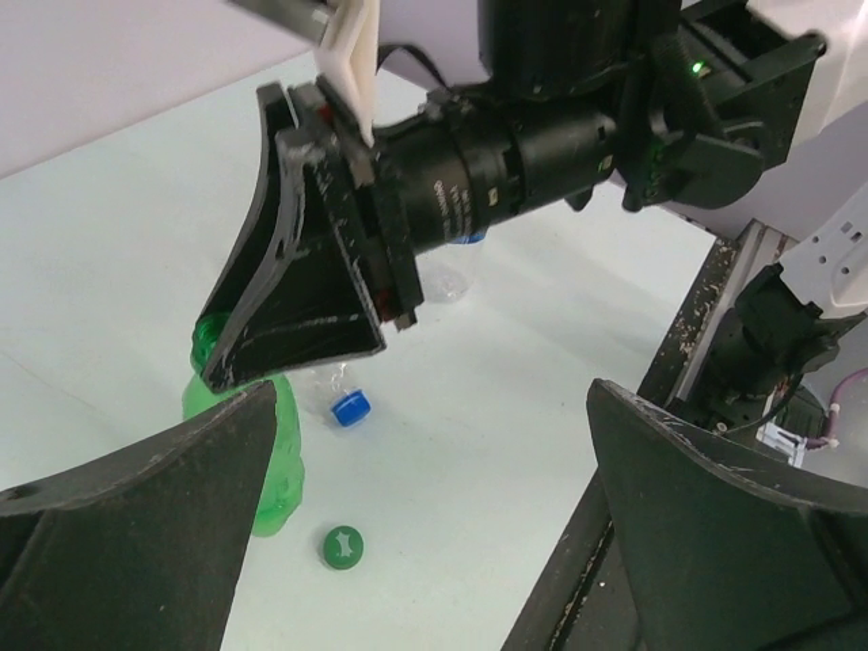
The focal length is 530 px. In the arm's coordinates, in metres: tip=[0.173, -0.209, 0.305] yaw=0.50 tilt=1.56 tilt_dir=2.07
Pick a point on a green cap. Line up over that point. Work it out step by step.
Green cap: at (342, 545)
Where the gripper would land: (378, 615)
Gap right in the image ≈ -0.031 m
Gap up in the image ≈ 0.044 m
Image right, in the arm's axes = (cos(yaw), sin(yaw)) = (cos(0.50), sin(0.50)) = (0.878, 0.479)
Image up, in the arm's axes = (-sin(yaw), cos(yaw)) = (-0.479, 0.878)
Move = gap right × image right + gap up × image up = -0.031 × (0.878, 0.479) + 0.044 × (-0.479, 0.878) = (-0.048, 0.024) m
Target = tip + move = (0.173, -0.209) + (-0.048, 0.024) = (0.125, -0.185) m
Distance to move = √((-0.048)² + 0.024²) = 0.054 m
Already lined up (within 0.02 m)? 0.054 ≥ 0.02, so no
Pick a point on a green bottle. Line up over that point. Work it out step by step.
Green bottle: at (285, 475)
Where the gripper would land: (378, 615)
Gap right in the image ≈ -0.061 m
Gap up in the image ≈ 0.045 m
Image right, in the arm's axes = (cos(yaw), sin(yaw)) = (cos(0.50), sin(0.50)) = (0.878, 0.479)
Image up, in the arm's axes = (-sin(yaw), cos(yaw)) = (-0.479, 0.878)
Move = gap right × image right + gap up × image up = -0.061 × (0.878, 0.479) + 0.045 × (-0.479, 0.878) = (-0.075, 0.010) m
Target = tip + move = (0.173, -0.209) + (-0.075, 0.010) = (0.098, -0.199) m
Distance to move = √((-0.075)² + 0.010²) = 0.076 m
Already lined up (within 0.02 m)? 0.076 ≥ 0.02, so no
